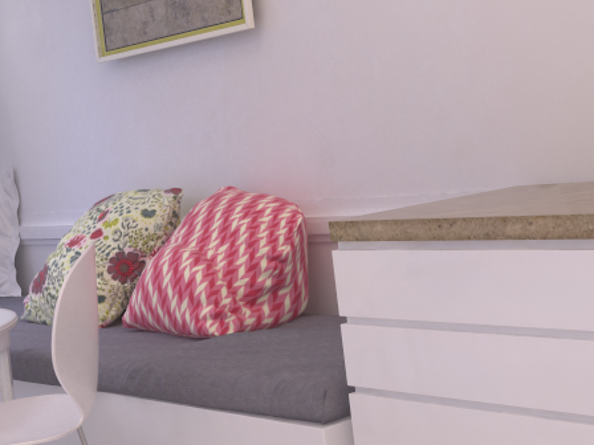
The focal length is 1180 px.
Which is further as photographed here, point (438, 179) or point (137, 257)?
point (137, 257)

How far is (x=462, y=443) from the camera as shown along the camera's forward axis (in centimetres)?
239

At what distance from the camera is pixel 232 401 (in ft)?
9.52

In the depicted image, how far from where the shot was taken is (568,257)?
2.11 m

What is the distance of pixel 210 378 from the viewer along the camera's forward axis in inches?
117

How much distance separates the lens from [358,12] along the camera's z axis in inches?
136

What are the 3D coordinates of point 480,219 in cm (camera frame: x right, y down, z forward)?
(36, -1, 226)

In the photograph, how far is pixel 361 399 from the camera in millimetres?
2613

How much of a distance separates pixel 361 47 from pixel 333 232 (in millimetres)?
1025

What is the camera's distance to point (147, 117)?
14.5 feet

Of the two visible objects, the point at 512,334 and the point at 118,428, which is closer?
the point at 512,334

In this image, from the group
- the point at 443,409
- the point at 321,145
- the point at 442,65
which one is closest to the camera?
the point at 443,409

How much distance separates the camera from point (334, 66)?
3.57 m

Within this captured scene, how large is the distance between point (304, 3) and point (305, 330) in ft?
3.37

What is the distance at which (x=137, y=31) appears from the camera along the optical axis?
4.27m

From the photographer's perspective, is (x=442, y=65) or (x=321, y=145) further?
(x=321, y=145)

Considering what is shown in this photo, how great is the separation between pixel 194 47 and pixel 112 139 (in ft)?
2.25

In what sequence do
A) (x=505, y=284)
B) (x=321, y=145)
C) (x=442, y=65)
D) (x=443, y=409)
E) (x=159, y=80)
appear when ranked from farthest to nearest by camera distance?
1. (x=159, y=80)
2. (x=321, y=145)
3. (x=442, y=65)
4. (x=443, y=409)
5. (x=505, y=284)

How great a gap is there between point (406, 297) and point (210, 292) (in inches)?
42.6

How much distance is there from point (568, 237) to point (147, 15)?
8.08 ft

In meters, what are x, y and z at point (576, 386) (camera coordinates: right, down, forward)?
(0.51, 0.30, 2.14)

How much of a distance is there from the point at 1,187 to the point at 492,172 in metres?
2.89

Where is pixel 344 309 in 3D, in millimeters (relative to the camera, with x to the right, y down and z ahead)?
(105, 190, 2614)
